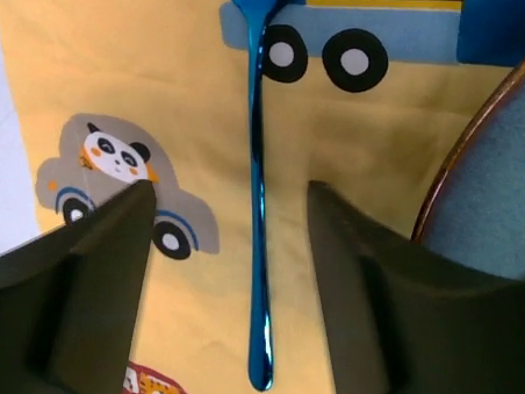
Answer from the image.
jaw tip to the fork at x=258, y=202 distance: 1.4 centimeters
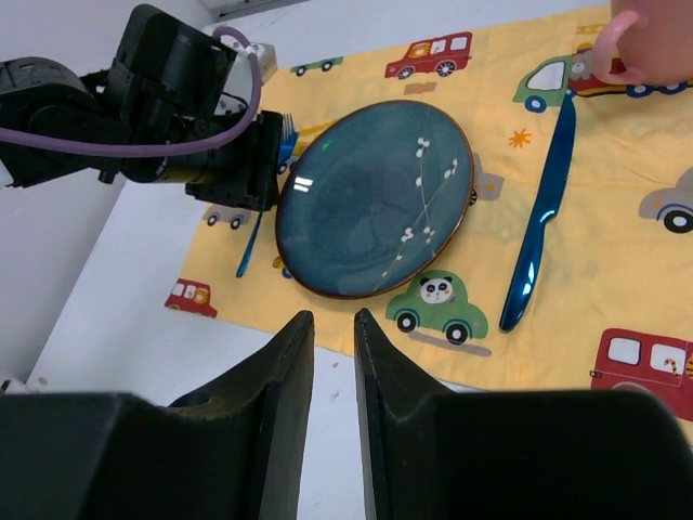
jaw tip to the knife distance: 25.3 centimeters
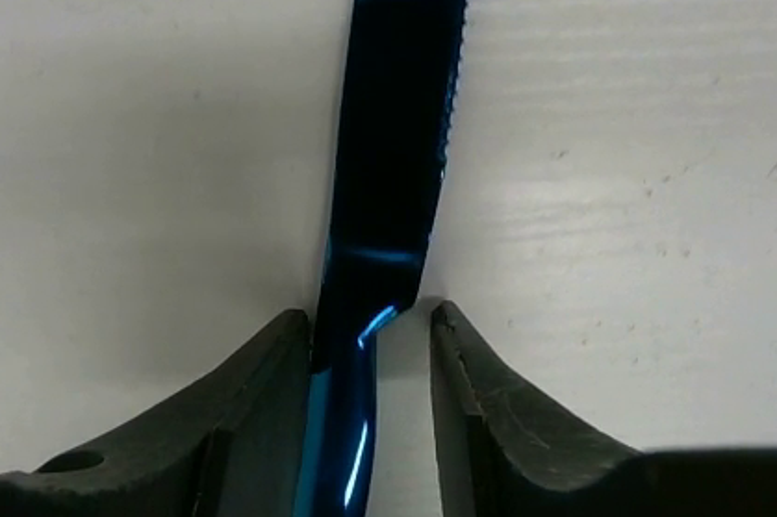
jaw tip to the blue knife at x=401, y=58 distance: 5.6 centimeters
